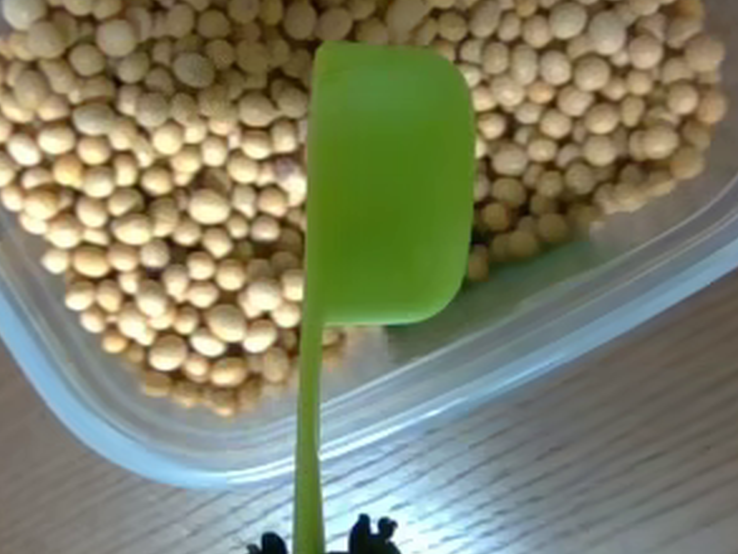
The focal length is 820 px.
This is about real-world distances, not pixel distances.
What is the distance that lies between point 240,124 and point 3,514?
15.0 centimetres

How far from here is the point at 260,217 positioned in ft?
0.551

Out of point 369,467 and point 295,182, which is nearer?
point 295,182

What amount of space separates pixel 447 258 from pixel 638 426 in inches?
5.44

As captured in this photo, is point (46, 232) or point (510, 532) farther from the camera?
point (510, 532)

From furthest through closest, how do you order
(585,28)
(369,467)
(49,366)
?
(369,467), (585,28), (49,366)

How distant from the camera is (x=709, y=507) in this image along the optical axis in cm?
23.8

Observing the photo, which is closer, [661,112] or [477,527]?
[661,112]

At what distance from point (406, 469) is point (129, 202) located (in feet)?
0.384

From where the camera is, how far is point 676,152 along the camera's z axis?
0.554 ft

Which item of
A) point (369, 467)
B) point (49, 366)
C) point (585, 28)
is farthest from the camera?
point (369, 467)

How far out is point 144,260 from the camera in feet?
0.533

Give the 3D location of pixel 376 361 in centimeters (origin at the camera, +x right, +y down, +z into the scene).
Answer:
(0.1, 1.7, 16.6)

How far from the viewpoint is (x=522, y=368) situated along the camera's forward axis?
154mm

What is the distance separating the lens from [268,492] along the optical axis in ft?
0.768

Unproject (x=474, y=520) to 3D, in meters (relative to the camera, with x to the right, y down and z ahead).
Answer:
(0.030, 0.071, 0.238)

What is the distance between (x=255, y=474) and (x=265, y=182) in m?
0.058

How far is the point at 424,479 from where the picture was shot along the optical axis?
235 millimetres

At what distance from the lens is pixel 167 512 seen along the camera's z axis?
235 mm

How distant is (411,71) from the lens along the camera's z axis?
118 millimetres

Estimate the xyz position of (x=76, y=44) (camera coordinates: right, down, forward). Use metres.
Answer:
(-0.056, -0.044, 0.153)

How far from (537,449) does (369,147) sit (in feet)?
0.474

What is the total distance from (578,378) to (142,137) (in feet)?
0.447
